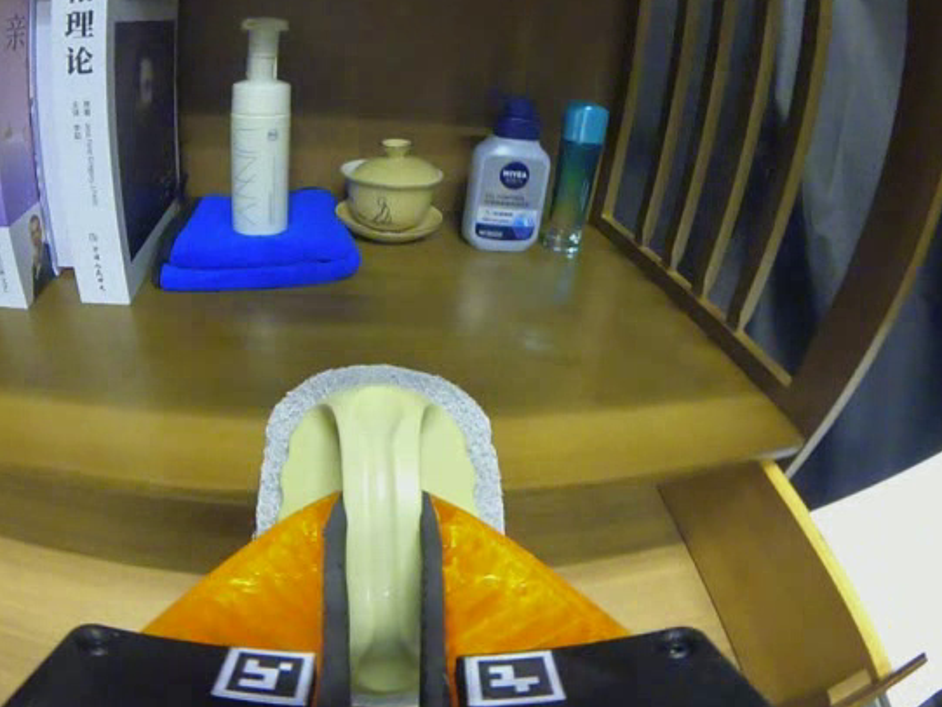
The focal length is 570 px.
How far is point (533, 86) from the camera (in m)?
0.48
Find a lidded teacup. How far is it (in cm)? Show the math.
Position in the image: (390, 192)
Endpoints: (345, 187), (437, 194)
Size in pixels = sqrt((437 - 345)^2 + (194 - 187)^2) = 92 px
True size ≈ 6.9 cm
Depth = focal length * true size / size in pixels = 570 * 6.9 / 92 = 42.8 cm
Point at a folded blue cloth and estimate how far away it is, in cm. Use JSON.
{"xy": [260, 248], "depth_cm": 36.6}
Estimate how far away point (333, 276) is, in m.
0.38
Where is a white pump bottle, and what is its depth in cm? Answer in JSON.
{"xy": [260, 131], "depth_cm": 37.3}
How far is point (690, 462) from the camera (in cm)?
23.5
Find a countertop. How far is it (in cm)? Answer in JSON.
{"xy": [110, 382], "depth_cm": 26.0}
